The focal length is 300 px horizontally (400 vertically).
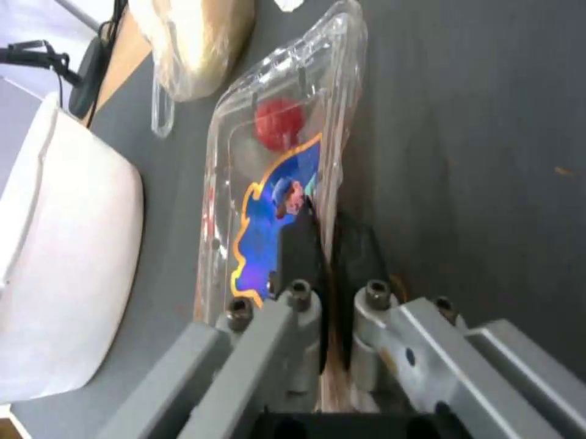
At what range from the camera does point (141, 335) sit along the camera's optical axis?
0.795 ft

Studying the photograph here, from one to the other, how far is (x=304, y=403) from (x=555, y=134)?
0.351 feet

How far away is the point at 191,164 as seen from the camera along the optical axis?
0.829ft

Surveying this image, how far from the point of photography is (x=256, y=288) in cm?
14.6

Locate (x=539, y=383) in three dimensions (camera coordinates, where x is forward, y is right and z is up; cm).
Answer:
(6.2, 5.2, -2.6)

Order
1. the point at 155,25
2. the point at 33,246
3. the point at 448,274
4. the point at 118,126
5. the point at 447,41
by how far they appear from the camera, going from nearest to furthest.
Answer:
1. the point at 448,274
2. the point at 447,41
3. the point at 33,246
4. the point at 155,25
5. the point at 118,126

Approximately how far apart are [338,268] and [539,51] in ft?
0.311

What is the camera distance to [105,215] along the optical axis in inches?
10.12

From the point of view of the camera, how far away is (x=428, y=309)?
0.079 meters

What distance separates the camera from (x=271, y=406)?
7.1cm

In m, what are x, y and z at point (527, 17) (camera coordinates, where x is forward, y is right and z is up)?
(0.112, 0.090, 0.058)

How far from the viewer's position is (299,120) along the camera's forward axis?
15.5cm

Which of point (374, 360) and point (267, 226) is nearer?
point (374, 360)

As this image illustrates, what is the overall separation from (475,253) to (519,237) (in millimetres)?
14

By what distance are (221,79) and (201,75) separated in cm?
1.6

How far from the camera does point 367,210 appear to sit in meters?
0.137

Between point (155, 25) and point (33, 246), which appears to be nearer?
point (33, 246)

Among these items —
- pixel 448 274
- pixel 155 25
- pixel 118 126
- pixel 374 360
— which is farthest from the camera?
pixel 118 126

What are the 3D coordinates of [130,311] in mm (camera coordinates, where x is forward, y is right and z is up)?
(263, -146, -62)

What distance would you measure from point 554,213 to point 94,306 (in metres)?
0.297

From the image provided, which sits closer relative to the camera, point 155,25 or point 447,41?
point 447,41

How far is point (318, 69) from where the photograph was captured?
0.487 feet

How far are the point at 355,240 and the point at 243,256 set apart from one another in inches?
2.67
